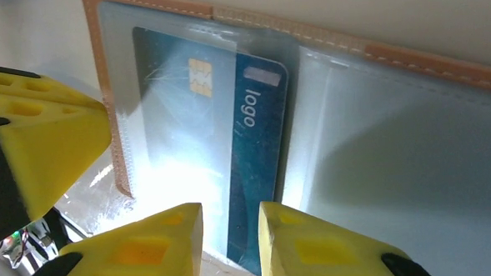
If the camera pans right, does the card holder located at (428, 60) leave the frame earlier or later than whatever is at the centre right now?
later
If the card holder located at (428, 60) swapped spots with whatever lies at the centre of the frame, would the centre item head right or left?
right
